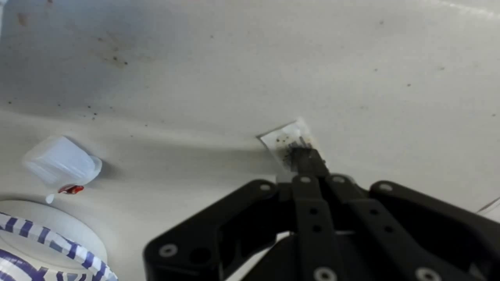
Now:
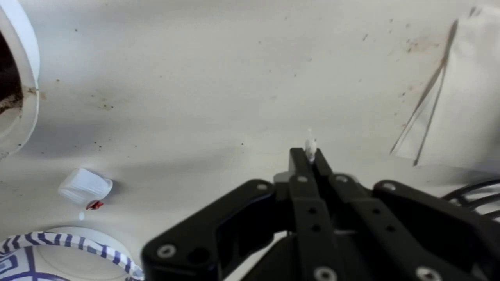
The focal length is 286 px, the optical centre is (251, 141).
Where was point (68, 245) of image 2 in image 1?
[24, 234]
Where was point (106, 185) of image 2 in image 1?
[93, 168]
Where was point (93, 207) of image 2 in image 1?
[68, 190]
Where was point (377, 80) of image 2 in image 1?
out of view
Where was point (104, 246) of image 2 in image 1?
[74, 244]
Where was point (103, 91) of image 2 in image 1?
[117, 37]
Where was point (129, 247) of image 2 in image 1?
[106, 242]
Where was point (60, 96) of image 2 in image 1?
[50, 28]
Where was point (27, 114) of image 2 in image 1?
out of view
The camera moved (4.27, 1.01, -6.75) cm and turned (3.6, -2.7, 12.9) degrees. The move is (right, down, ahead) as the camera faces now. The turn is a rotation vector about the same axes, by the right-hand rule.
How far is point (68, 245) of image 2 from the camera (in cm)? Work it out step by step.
Match in image 1: (24, 234)
Lens distortion: small
With the camera's turn undone = (24, 234) rotated by (-3.6, 2.7, -12.9) degrees = (67, 298)
Disparity in y = 298 - 245 = 53 px
Pixels from centre = 298 - 141 = 157 px
Depth = (focal length * move down - pixels from centre * move ahead) / disparity = (286 * 1.01 - 157 * (-6.75)) / 53 = (288.86 - (-1059.75)) / 53 = 1348.61 / 53 = 25.4 cm
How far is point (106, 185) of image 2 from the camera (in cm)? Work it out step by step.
Match in image 1: (93, 168)
Lens distortion: small
With the camera's turn undone = (93, 168) rotated by (-3.6, 2.7, -12.9) degrees = (120, 218)
Disparity in y = 218 - 185 = 33 px
Pixels from centre = 218 - 141 = 77 px
Depth = (focal length * move down - pixels from centre * move ahead) / disparity = (286 * 1.01 - 77 * (-6.75)) / 33 = (288.86 - (-519.75)) / 33 = 808.61 / 33 = 24.5 cm
